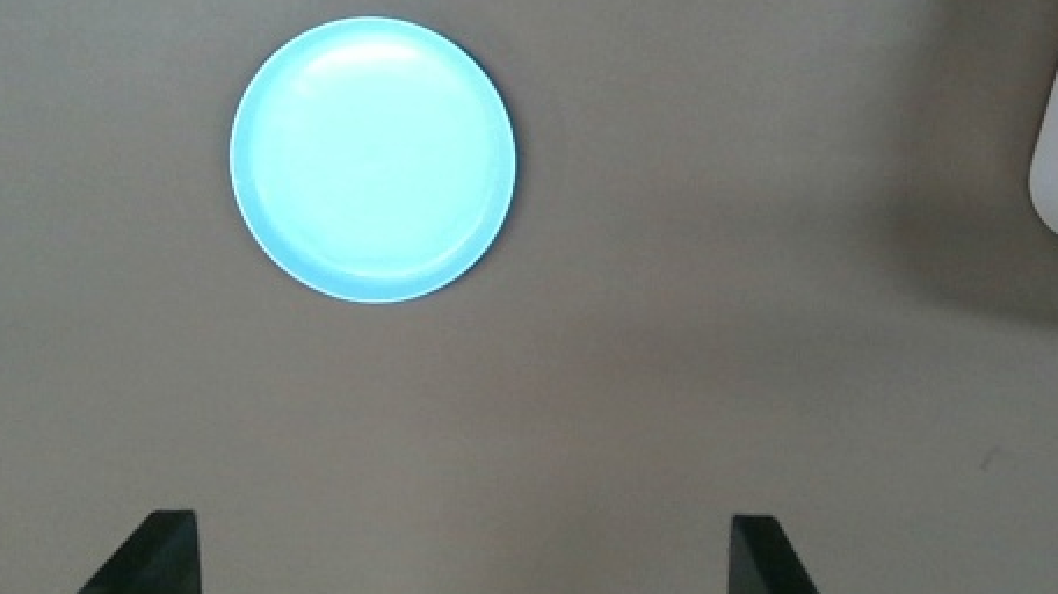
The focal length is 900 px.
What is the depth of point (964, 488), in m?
0.631
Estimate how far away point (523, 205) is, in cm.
60.3
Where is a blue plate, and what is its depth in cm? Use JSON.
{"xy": [370, 145], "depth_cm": 59.4}
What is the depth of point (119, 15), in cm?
58.6
